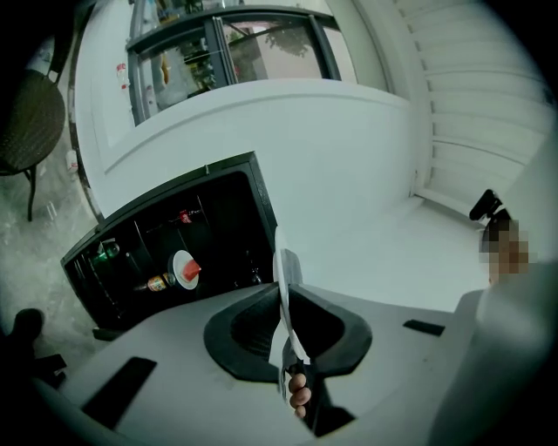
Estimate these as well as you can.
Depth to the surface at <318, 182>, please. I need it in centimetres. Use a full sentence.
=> The camera is separated from the surface at <318, 182> by 75 cm.
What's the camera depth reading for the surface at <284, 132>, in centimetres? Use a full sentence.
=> The z-distance from the camera to the surface at <284, 132> is 58 cm.
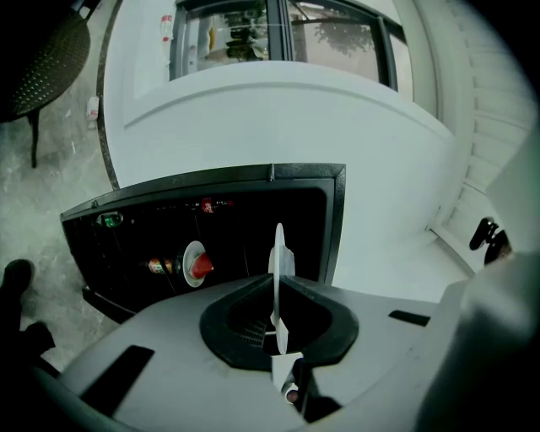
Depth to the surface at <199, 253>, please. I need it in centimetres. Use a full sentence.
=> The camera is separated from the surface at <199, 253> by 39 cm.
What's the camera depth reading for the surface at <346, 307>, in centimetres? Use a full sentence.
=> The z-distance from the camera to the surface at <346, 307> is 5 cm.
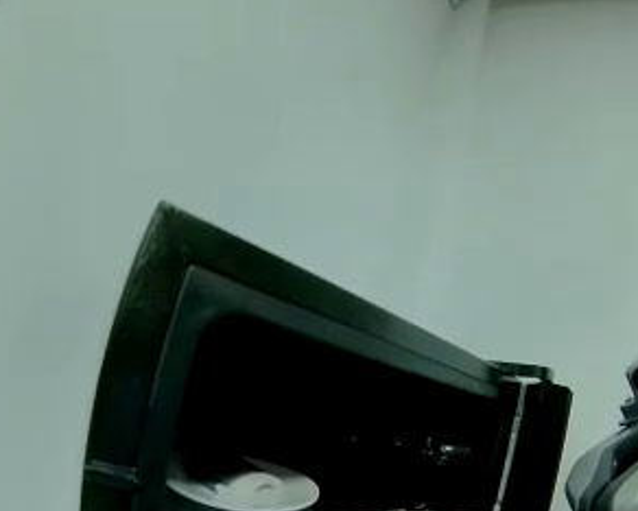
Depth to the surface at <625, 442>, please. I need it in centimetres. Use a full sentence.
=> The camera is separated from the surface at <625, 442> by 10 cm.
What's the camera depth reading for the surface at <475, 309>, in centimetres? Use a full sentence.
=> The z-distance from the camera to the surface at <475, 309> is 72 cm.
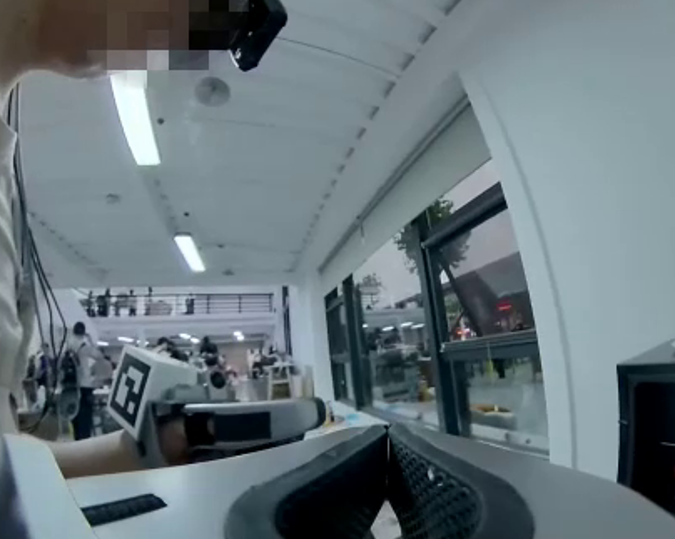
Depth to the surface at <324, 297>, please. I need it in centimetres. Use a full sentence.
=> The camera is separated from the surface at <324, 297> by 412 cm.
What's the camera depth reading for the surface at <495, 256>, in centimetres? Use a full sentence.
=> The z-distance from the camera to the surface at <495, 256> is 129 cm.
